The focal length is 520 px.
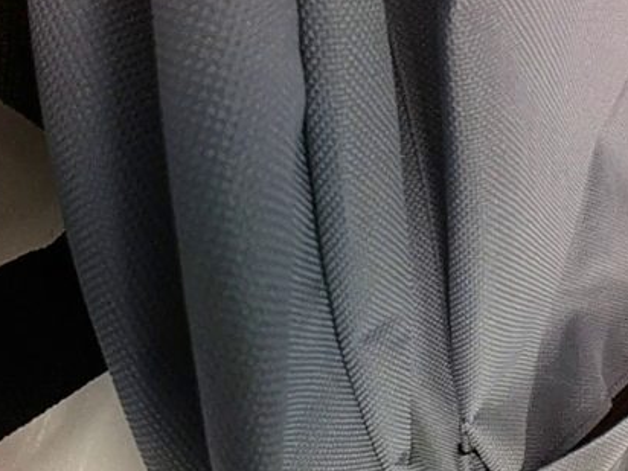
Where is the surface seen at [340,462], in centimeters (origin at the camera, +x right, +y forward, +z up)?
(0.7, 11.4, -5.3)

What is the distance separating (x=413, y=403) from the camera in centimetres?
11.9

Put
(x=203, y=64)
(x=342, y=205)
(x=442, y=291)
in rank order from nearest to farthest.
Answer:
(x=203, y=64), (x=342, y=205), (x=442, y=291)

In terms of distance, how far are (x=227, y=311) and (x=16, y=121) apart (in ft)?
0.191

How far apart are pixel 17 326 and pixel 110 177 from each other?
0.038m

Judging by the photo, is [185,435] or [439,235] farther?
[439,235]

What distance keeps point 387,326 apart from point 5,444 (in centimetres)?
8.4

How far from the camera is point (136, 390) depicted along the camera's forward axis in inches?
2.98

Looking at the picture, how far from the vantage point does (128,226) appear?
7.0cm

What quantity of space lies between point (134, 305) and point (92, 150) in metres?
0.024

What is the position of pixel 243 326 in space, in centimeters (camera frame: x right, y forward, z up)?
(-1.0, 7.1, -1.3)

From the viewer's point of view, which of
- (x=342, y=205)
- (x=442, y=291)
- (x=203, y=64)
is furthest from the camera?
(x=442, y=291)

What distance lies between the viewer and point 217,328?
0.071 m

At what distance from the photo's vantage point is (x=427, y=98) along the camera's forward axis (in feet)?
0.305

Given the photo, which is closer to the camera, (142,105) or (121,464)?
(142,105)

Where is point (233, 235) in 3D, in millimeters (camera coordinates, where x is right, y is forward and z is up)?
(-11, 68, 0)

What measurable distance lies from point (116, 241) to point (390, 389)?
70mm

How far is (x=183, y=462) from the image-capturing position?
7.8 cm

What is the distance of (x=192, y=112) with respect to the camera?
2.45 inches

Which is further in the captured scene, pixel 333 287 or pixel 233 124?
pixel 333 287

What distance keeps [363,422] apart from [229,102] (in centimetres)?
8.0

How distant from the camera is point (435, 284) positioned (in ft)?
0.356

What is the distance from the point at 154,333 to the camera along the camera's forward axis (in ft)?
0.244
